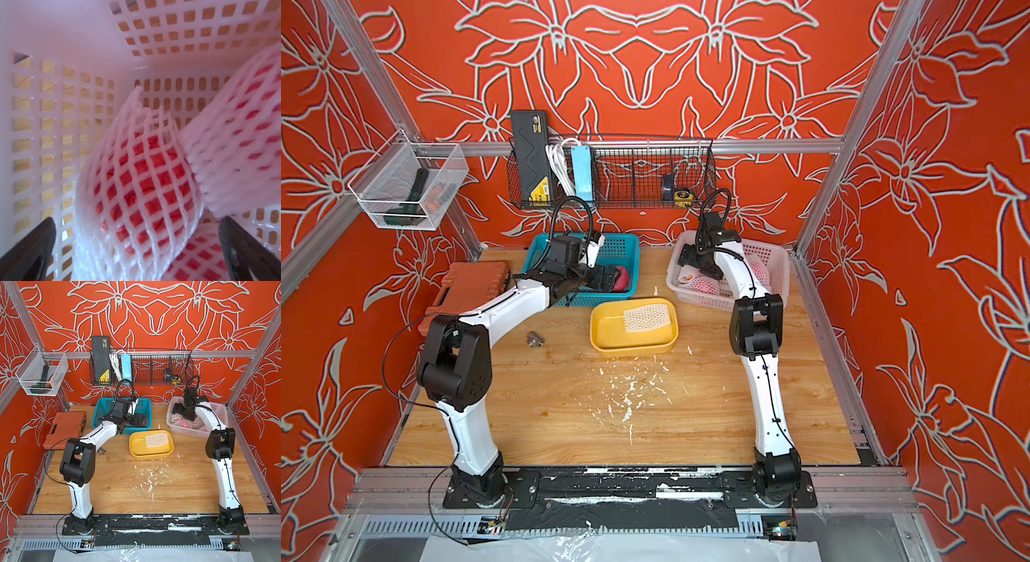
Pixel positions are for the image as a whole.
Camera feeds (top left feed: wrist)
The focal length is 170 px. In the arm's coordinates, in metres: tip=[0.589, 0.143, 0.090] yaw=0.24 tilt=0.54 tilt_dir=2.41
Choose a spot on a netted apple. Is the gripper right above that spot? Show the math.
Netted apple: at (145, 191)
Where the gripper would land: (139, 225)
Gap right in the image ≈ 0.007 m
Gap up in the image ≈ 0.023 m
Image right, in the arm's axes = (cos(yaw), sin(yaw)) = (cos(0.24), sin(0.24)) = (0.971, 0.238)
Image up, in the arm's axes = (-sin(yaw), cos(yaw)) = (-0.238, 0.971)
Move = gap right × image right + gap up × image up = 0.007 × (0.971, 0.238) + 0.023 × (-0.238, 0.971) = (0.001, 0.024) m
Goal = tip + move = (0.589, 0.143) + (0.001, 0.024) = (0.590, 0.167) m
Distance to move = √(0.001² + 0.024²) = 0.024 m
Lined up (within 0.02 m)? 0.024 ≥ 0.02, so no
